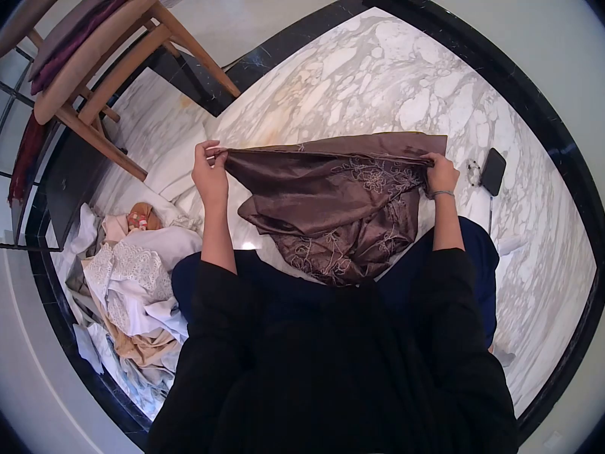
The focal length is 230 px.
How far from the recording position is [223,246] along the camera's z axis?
39.0 cm

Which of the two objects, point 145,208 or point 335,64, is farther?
point 335,64

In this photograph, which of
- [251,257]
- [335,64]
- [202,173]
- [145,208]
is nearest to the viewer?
[202,173]

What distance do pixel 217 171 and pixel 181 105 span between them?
50.9 centimetres

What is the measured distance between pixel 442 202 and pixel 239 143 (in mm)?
548

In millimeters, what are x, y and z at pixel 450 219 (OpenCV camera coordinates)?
(296, -13, 398)

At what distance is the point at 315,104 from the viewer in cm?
62.1

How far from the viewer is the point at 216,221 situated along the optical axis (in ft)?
1.270

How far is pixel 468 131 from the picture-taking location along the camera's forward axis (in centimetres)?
57.9

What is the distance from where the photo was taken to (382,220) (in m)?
0.542

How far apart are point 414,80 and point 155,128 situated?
92.2cm

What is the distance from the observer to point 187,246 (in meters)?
0.525

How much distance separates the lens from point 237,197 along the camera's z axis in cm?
60.9

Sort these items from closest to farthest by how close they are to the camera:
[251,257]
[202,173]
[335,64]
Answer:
[202,173] < [251,257] < [335,64]

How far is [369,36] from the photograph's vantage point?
2.053 feet

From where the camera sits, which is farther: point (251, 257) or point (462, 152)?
point (462, 152)

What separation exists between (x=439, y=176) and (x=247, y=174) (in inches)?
16.99

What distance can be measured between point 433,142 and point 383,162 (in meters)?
0.202

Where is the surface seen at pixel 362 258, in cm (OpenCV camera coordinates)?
(14.6, 7.8, 55.3)

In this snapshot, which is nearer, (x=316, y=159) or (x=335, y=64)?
(x=316, y=159)

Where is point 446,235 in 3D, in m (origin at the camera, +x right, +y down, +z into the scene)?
(0.282, 0.019, 0.392)

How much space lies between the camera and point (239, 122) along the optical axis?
0.631m

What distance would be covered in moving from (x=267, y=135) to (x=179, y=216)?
0.344 m
